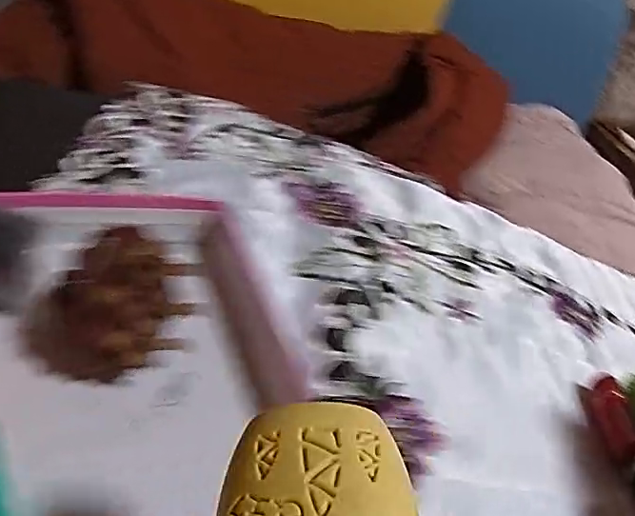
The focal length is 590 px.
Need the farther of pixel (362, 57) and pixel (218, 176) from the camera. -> Pixel (362, 57), I'd say.
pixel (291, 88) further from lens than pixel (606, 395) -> yes
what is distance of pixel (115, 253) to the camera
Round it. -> Roughly 9 inches.
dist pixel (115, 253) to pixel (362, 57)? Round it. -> It's about 26 inches.
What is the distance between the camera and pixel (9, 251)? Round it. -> 9 inches or so.
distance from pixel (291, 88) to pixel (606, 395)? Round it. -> 21 inches or so.
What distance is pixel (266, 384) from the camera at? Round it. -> Depth: 10 inches.
